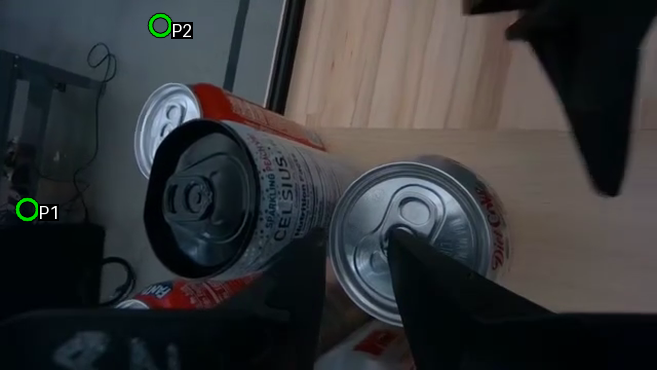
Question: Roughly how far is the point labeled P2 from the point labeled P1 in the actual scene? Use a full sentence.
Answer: Measured point to point, the point labeled P2 and the point labeled P1 are 1568 millimeters apart.

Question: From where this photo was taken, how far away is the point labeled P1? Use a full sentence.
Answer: The estimated depth of the point labeled P1 from the camera is 2260 millimeters.

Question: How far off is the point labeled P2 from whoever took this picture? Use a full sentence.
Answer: From where the picture was taken, the point labeled P2 is about 2024 millimeters away.

